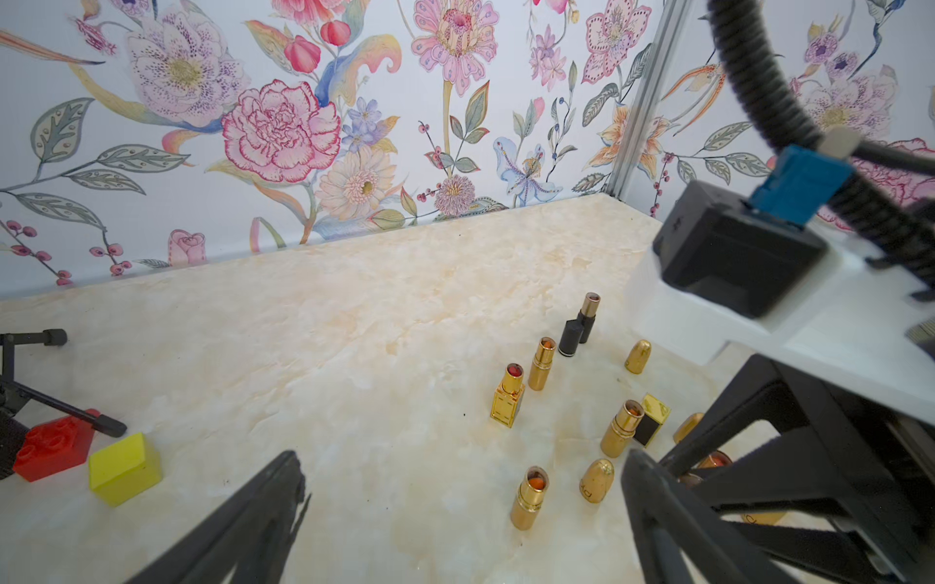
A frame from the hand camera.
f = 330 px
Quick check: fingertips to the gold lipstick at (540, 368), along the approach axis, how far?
about 20.2 cm

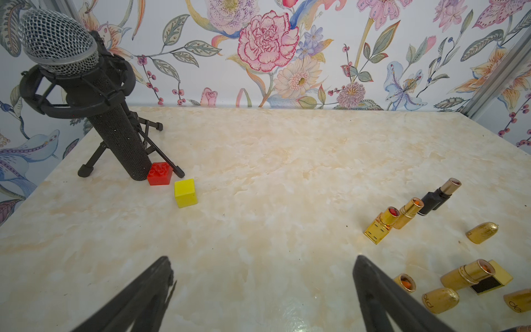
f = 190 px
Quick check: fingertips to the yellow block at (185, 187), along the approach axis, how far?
about 18.4 cm

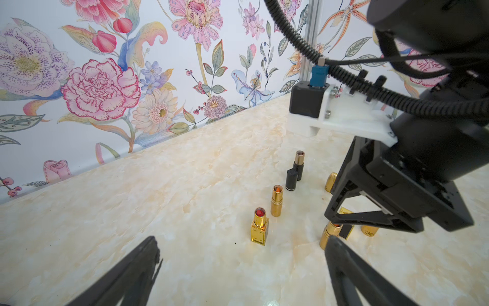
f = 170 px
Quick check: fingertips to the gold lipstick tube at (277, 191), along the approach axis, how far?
about 16.0 cm

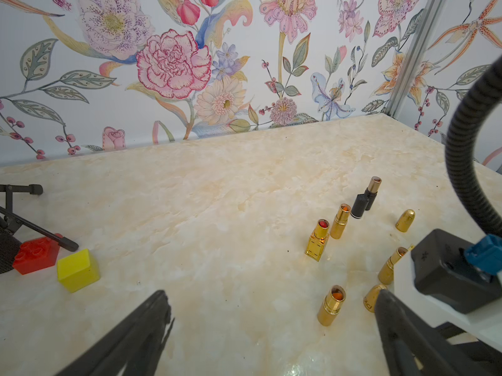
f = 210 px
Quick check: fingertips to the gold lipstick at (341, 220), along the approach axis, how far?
about 20.3 cm

